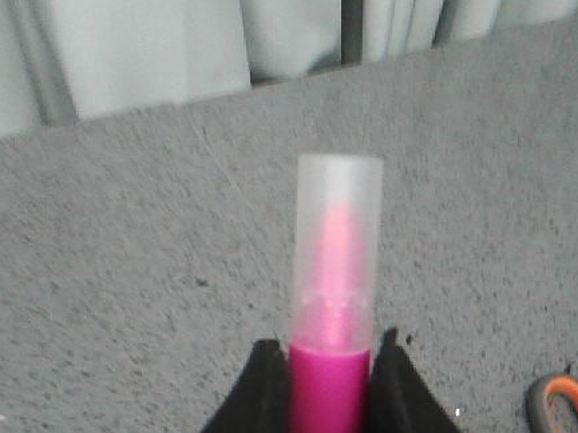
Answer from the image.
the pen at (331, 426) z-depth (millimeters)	102
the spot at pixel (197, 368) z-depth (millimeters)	312
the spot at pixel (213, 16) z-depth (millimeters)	437
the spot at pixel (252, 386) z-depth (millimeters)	95
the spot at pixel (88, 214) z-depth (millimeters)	379
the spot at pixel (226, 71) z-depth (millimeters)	474
